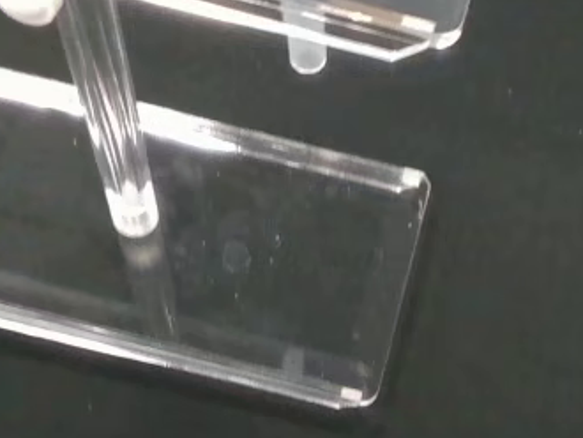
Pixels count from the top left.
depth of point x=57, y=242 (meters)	0.39
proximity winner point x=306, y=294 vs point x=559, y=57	point x=306, y=294
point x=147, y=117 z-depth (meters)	0.42
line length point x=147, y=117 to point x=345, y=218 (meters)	0.09
